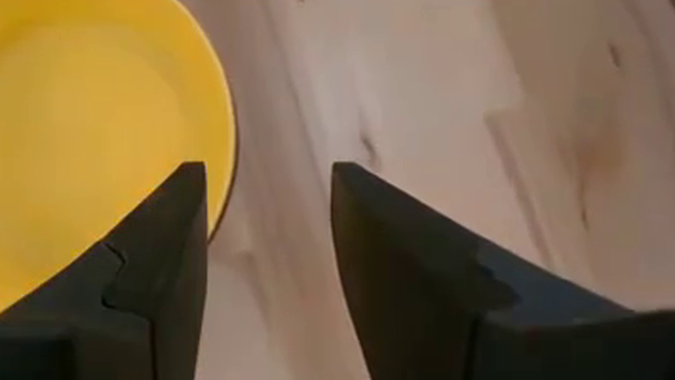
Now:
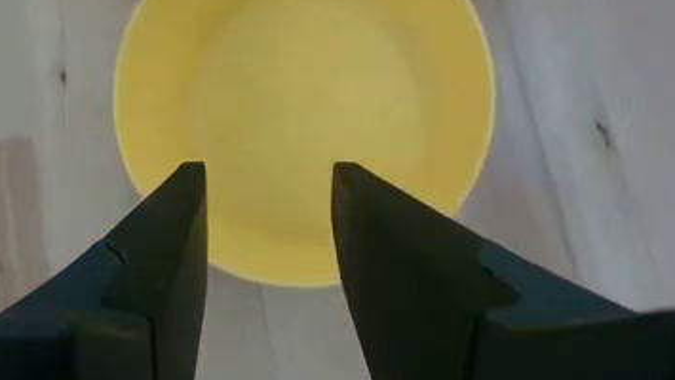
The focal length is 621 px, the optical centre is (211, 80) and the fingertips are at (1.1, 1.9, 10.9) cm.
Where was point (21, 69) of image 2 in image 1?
out of view
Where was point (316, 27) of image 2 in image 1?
[85, 63]
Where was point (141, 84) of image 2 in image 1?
out of view
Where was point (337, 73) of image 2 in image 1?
[109, 106]
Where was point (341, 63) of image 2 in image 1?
[112, 97]
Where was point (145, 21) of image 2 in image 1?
out of view
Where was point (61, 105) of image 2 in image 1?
out of view
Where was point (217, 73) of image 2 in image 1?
out of view
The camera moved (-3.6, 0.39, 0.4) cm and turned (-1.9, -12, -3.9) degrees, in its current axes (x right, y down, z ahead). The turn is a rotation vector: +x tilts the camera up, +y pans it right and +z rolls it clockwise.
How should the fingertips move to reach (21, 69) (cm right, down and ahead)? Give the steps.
Same point in image 1: out of view, so can't triangulate
Estimated depth ~ 30.0 cm
Right of the camera = (x - centre x) * depth / focal length = (21 - 211) * 30.0 / 621 = -9.2 cm
Down from the camera = (y - centre y) * depth / focal length = (69 - 80) * 30.0 / 621 = -0.5 cm
Offset = (right, down, depth) - fingertips = (-9.2, -0.5, 30.0) - (1.1, 1.9, 10.9) = (-10.3, -2.4, 19.1) cm
If I closed now, would that point be between the fingertips? no
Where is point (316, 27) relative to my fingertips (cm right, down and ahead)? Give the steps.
Same point in image 1: (85, 63)
Lens distortion: small
Corrected for the turn = (85, 63) rotated by (1.9, 12, 3.9) degrees = (219, 39)
Shift in x = 219 - 316 = -97 px
Pixels from centre = 219 - 211 = 8 px
Depth = (focal length * move right - pixels from centre * move ahead) / shift = (621 * (-3.6) - 8 * 0.4) / (-97) = (-2235.6 - 3.2) / (-97) = -2238.8 / (-97) = 23.1 cm
Right of the camera = (x - centre x) * depth / focal length = (316 - 211) * 23.1 / 621 = 3.9 cm
Down from the camera = (y - centre y) * depth / focal length = (27 - 80) * 23.1 / 621 = -2.0 cm
Offset = (right, down, depth) - fingertips = (3.9, -2.0, 23.1) - (1.1, 1.9, 10.9) = (2.8, -3.9, 12.2) cm
If I closed now, would that point be between the fingertips? no
